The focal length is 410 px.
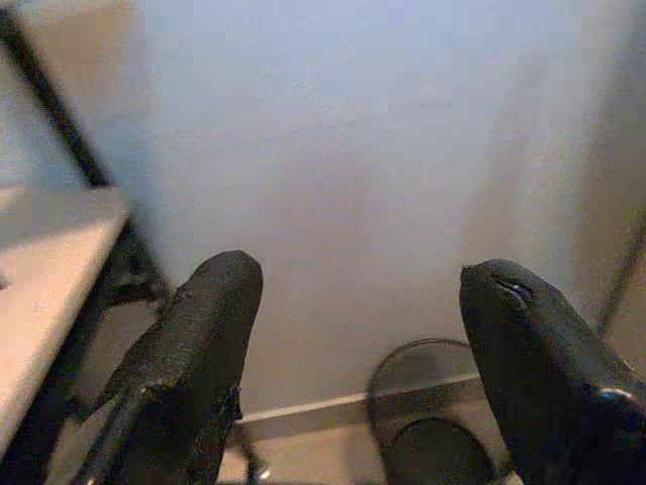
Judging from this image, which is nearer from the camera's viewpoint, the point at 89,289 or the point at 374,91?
the point at 89,289

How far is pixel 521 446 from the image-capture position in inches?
2.80

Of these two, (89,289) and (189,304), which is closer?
(189,304)

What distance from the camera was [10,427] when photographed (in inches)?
10.45

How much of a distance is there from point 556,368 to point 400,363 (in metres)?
0.78

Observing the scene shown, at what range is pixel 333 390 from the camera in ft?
2.77

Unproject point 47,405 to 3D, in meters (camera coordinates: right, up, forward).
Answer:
(-0.216, -0.127, 0.316)

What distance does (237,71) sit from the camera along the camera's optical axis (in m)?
0.44

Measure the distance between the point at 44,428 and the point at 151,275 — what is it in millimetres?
242

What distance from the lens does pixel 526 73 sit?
478 mm

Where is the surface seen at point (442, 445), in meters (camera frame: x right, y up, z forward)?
(0.237, -0.416, 0.834)

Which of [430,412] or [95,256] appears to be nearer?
[95,256]

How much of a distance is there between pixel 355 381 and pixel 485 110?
57.6 centimetres

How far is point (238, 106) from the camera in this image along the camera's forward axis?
1.514 feet

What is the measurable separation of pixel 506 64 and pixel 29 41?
0.49m

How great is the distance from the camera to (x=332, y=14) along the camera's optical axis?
415 mm

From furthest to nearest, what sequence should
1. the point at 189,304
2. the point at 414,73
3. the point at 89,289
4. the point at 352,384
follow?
1. the point at 352,384
2. the point at 414,73
3. the point at 89,289
4. the point at 189,304

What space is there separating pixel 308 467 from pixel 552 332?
0.91m

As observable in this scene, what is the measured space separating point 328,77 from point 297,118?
59mm

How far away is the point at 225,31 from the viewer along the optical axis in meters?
0.41

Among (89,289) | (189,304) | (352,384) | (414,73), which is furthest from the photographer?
(352,384)

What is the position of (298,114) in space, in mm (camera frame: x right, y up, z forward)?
(-33, 147, 476)

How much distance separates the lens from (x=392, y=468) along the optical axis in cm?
82.1
